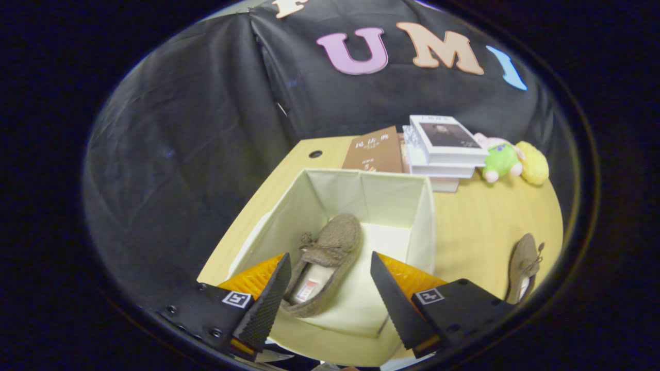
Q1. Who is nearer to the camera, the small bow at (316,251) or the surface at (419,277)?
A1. surface at (419,277)

